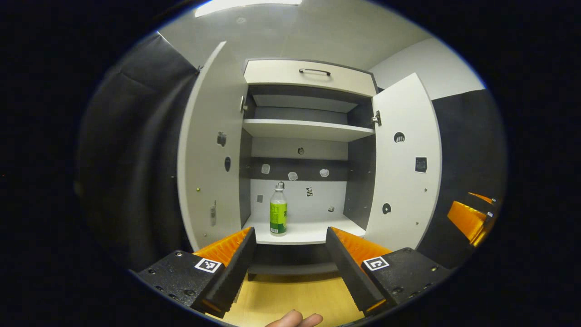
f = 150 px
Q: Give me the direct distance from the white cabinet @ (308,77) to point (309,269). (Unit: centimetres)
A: 82.2 centimetres
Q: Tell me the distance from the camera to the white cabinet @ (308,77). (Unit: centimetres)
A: 40.9 centimetres
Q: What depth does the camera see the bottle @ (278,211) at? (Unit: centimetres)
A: 45.9 centimetres
